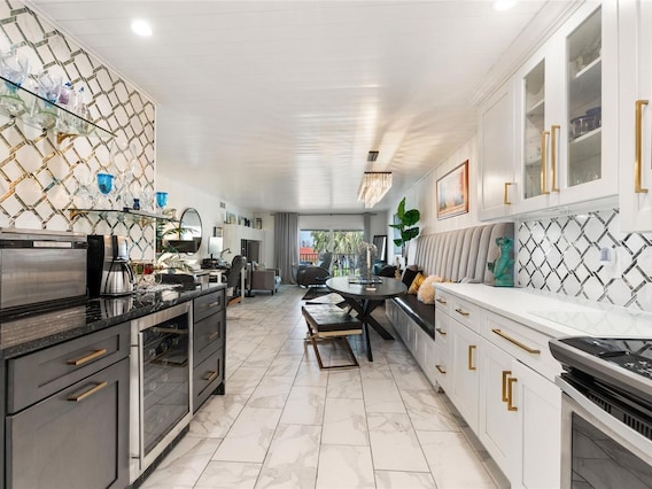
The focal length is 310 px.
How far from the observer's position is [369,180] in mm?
4417

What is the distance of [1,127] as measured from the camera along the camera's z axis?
1360mm

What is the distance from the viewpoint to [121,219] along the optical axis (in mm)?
2094

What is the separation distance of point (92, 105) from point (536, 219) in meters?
3.10

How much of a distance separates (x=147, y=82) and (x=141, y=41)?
0.52 metres

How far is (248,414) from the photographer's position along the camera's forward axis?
2.21m

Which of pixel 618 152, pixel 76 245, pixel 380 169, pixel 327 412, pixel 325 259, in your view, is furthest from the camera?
pixel 325 259

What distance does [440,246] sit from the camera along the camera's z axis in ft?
14.1

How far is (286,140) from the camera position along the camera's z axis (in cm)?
354

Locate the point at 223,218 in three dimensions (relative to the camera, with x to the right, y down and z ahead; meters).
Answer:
(-2.67, -0.67, 7.93)

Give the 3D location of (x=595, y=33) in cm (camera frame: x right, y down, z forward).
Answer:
(117, -92, 139)

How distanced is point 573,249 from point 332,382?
2.07m

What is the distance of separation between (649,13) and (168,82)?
2.62 metres

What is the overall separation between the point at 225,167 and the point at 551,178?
4218 mm

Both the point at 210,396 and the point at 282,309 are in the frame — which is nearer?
the point at 210,396

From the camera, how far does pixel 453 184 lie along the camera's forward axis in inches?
161

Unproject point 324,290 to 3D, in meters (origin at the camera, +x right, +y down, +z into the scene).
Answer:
(-0.05, 1.12, 7.45)

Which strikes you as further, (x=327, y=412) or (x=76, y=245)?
(x=327, y=412)

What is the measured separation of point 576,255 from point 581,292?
0.22m

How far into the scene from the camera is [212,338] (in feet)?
7.40

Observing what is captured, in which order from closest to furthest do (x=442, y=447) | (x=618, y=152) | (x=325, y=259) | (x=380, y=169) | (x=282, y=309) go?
(x=618, y=152)
(x=442, y=447)
(x=380, y=169)
(x=282, y=309)
(x=325, y=259)

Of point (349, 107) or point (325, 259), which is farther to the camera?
point (325, 259)

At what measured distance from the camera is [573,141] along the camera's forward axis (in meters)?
1.52
